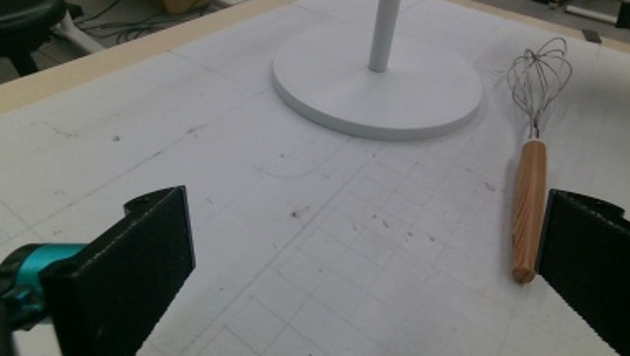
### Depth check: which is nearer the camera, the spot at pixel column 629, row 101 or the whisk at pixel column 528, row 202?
The whisk at pixel column 528, row 202.

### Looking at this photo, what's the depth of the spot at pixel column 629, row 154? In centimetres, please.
Around 30.3 cm.

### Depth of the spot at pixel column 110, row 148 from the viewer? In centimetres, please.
Around 27.3 cm.

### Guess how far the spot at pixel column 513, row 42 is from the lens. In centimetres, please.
Around 46.7 cm.

